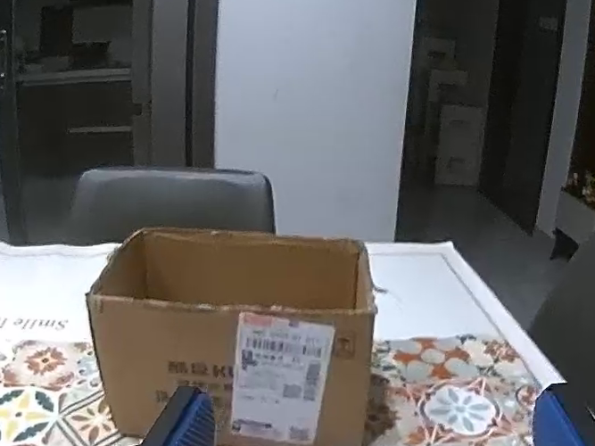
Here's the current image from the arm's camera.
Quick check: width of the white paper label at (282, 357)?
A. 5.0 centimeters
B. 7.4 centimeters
B

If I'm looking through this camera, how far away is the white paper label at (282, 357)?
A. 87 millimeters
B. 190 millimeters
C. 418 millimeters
C

